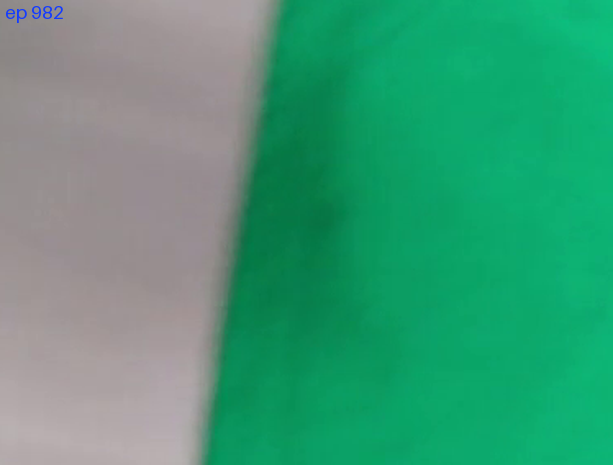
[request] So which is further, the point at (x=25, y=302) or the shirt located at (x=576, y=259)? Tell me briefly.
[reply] The shirt located at (x=576, y=259) is further.
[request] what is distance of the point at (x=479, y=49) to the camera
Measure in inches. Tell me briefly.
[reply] Looks like 11.7 inches.
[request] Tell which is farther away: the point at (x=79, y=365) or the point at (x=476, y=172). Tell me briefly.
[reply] The point at (x=476, y=172) is the farther one.
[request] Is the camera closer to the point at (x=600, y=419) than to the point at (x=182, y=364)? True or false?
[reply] false
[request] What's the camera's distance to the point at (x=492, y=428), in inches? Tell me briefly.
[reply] Around 9.9 inches.
